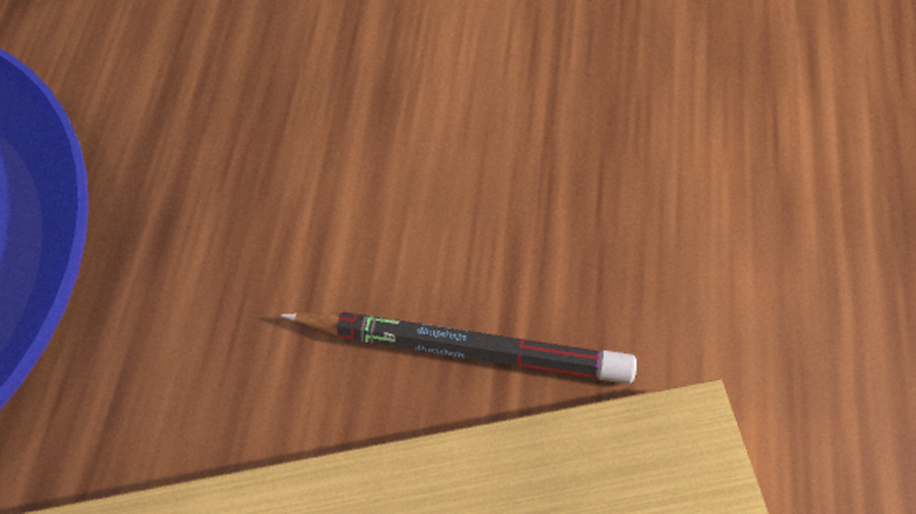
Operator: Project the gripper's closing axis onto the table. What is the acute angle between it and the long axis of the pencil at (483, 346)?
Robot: About 11°.
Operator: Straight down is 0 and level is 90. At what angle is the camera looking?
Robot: About 28°.
